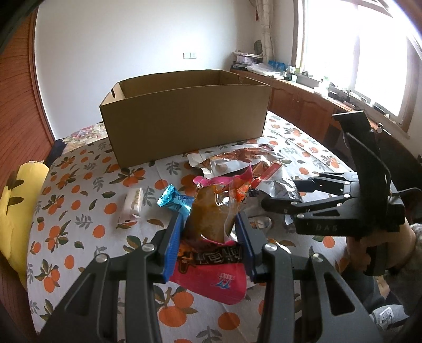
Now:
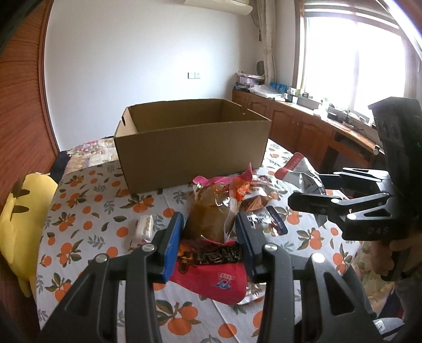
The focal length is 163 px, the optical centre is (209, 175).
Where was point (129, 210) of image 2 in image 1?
[118, 184]
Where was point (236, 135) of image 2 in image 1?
[233, 99]
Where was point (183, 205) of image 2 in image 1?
[176, 176]
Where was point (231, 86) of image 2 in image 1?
[228, 66]
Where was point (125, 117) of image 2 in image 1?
[115, 90]
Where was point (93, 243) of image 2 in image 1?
[80, 223]
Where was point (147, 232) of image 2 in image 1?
[135, 206]
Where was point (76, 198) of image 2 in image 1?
[65, 179]
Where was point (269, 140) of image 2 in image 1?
[269, 112]
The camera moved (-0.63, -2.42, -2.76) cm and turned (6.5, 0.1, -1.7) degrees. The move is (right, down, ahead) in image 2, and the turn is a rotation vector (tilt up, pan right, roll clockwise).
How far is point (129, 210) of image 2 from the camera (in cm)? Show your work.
Match in image 1: (118, 184)
Lens distortion: too large to triangulate
Depth ≈ 25.6 cm
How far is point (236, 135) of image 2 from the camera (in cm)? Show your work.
Match in image 1: (233, 99)
Lens distortion: too large to triangulate
Depth ≈ 29.8 cm
